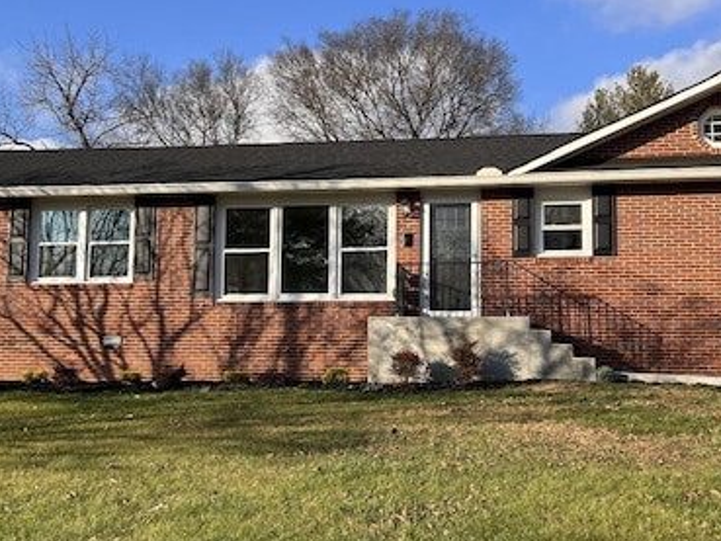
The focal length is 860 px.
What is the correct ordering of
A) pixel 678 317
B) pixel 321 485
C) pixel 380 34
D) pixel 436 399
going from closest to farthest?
pixel 321 485 < pixel 436 399 < pixel 678 317 < pixel 380 34

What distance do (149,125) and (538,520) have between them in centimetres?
3533

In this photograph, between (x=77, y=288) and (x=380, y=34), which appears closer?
(x=77, y=288)

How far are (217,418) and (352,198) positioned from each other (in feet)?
18.7

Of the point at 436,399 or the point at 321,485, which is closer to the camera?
the point at 321,485

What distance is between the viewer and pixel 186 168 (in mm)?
14801

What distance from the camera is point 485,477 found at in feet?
19.3

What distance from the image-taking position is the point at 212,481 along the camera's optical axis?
597 centimetres

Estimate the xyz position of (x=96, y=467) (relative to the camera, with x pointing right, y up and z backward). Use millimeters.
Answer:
(-1967, -1475, -6533)

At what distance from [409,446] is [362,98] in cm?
3104

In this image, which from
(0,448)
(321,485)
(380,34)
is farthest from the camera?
(380,34)

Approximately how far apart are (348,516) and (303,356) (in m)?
8.42

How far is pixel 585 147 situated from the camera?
12.6 meters

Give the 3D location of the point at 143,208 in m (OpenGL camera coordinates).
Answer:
(-3.50, 1.01, -14.12)

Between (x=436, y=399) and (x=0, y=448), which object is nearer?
(x=0, y=448)

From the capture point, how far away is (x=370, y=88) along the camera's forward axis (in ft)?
120

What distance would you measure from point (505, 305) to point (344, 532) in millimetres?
8436

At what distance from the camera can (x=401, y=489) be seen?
5.61 metres

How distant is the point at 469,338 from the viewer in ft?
39.5

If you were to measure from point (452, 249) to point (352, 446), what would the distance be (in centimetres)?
664

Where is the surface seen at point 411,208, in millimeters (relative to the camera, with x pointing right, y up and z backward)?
(797, 974, -13363)

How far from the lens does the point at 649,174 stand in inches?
477

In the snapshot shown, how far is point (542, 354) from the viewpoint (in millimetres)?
11859
